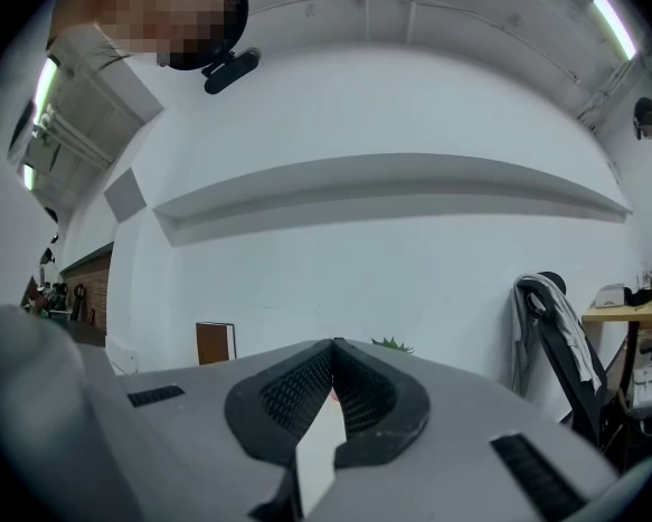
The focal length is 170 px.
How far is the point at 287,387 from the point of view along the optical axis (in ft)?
0.218

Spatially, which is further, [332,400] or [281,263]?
[281,263]

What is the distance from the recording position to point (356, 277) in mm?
538

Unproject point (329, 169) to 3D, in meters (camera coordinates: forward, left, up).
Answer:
(0.507, -0.009, 0.298)

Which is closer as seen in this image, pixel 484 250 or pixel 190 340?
pixel 484 250

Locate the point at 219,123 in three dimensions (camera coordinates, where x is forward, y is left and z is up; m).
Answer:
(0.608, 0.527, 0.663)

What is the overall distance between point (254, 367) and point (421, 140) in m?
0.670

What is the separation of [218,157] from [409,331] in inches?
36.95

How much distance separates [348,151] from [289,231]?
1.108ft

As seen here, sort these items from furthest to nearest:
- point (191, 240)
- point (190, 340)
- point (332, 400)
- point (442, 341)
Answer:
1. point (191, 240)
2. point (190, 340)
3. point (442, 341)
4. point (332, 400)

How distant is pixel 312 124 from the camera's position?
0.506 meters

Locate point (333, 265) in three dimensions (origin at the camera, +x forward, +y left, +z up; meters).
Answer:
(0.557, -0.026, -0.015)

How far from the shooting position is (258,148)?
0.515 metres

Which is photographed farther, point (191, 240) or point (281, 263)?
point (191, 240)

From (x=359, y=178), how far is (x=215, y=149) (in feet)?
2.006

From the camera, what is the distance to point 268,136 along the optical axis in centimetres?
52.2

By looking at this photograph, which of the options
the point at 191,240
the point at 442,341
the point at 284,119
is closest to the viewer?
the point at 442,341

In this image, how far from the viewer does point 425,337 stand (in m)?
0.468

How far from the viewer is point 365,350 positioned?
0.090m

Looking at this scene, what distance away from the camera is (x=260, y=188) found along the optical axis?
57.7 centimetres

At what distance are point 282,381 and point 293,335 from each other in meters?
0.513

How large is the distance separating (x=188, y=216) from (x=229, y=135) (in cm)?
43.1

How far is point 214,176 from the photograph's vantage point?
20.51 inches
